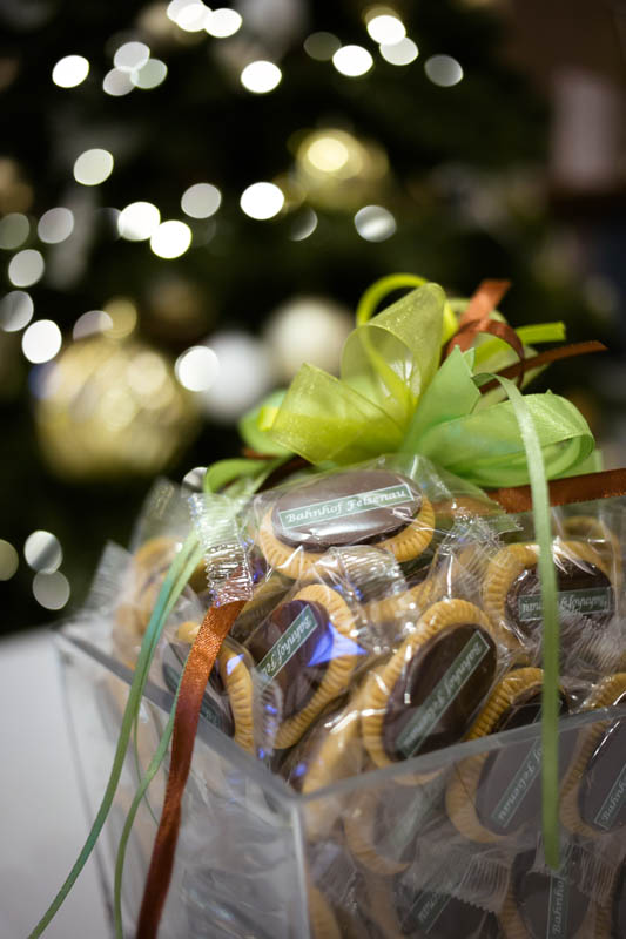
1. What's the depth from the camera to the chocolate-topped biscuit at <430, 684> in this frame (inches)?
Around 15.2in.
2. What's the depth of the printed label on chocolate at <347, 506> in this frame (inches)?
Around 17.1in.
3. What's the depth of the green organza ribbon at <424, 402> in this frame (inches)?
Around 18.5in.
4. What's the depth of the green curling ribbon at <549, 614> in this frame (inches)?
Around 15.0in.
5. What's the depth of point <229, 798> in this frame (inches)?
Around 15.5in.
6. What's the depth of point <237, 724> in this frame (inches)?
Around 15.8in.
